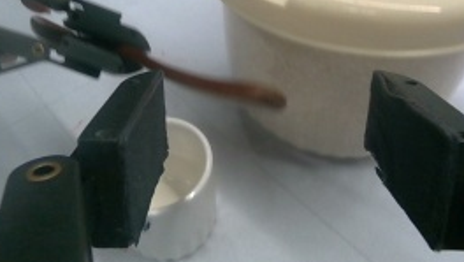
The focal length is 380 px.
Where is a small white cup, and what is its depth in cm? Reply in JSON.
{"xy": [180, 220], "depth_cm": 20.3}
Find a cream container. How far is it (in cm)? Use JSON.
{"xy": [392, 2], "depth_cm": 17.3}
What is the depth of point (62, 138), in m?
0.312
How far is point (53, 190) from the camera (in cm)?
6.2
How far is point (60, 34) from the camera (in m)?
0.177
